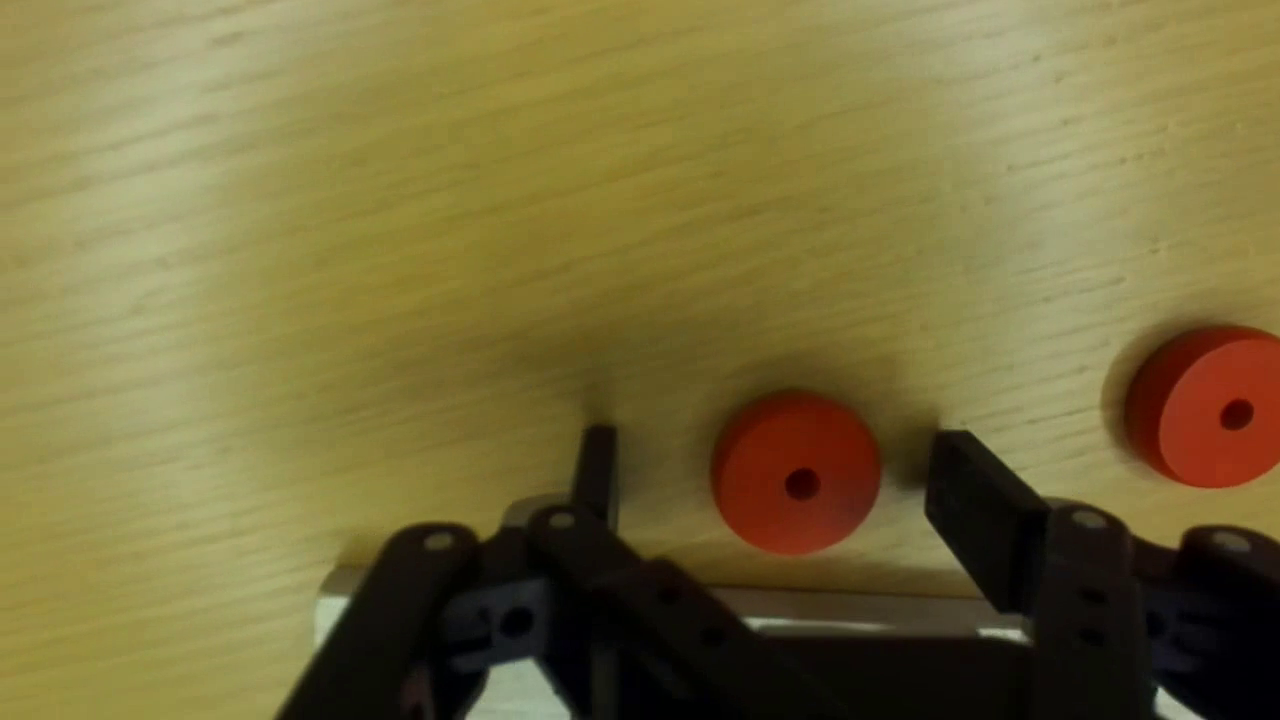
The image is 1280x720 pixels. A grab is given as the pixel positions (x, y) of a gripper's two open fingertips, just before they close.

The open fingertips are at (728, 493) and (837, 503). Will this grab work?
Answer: No

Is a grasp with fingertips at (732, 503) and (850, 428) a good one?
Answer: No

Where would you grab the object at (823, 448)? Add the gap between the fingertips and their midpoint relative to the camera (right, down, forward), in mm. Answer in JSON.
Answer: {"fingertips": [[680, 534], [905, 395]], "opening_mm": 59, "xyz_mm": [33, 23, 165]}

